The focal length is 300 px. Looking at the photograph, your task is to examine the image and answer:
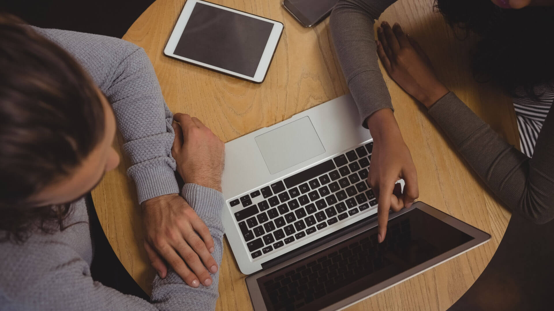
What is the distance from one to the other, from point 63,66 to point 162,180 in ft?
1.10

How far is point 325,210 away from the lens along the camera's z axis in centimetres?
70

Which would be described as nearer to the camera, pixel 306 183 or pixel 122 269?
pixel 306 183

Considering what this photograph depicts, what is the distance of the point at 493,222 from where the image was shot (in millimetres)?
708

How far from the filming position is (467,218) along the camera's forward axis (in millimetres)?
706

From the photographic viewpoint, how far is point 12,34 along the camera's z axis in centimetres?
39

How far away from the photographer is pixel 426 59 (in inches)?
30.9

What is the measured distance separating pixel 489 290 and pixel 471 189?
40.1 inches

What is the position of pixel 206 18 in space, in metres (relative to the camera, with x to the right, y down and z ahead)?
(-0.18, -0.35, 0.78)

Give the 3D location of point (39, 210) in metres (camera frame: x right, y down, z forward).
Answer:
(-0.39, 0.09, 0.50)

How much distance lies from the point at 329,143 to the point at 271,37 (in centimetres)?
31

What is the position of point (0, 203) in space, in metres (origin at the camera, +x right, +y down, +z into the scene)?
(-0.38, 0.07, 0.41)

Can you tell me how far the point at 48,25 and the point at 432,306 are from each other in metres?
1.98

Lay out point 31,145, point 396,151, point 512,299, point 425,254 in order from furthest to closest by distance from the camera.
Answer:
point 512,299
point 396,151
point 425,254
point 31,145

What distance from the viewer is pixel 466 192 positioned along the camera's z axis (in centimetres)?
72

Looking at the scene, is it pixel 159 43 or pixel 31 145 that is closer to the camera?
pixel 31 145

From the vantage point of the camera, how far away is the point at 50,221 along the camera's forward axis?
571 mm

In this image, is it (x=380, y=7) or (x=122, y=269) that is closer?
(x=380, y=7)

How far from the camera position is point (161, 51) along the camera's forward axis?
0.79 m

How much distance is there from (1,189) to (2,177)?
0.02m

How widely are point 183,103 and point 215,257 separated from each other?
386mm

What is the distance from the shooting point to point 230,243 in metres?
0.68

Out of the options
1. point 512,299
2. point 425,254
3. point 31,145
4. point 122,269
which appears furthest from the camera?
point 512,299
